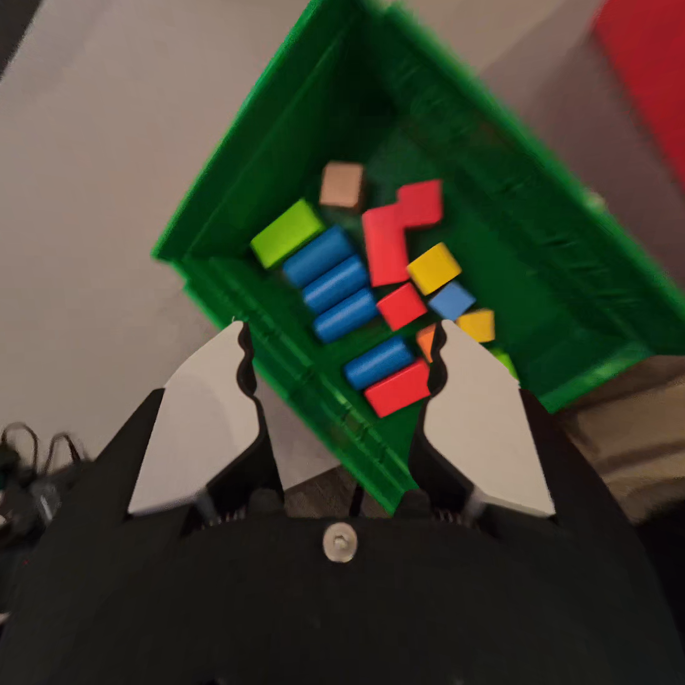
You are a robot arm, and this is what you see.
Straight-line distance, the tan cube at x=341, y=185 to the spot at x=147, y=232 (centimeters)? 23.8 cm
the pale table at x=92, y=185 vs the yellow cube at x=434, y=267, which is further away the pale table
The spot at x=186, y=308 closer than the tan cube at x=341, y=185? no
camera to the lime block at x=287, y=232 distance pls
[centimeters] 25.3 cm
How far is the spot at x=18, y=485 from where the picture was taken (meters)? 0.466 m
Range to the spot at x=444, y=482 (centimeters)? 6.6 cm
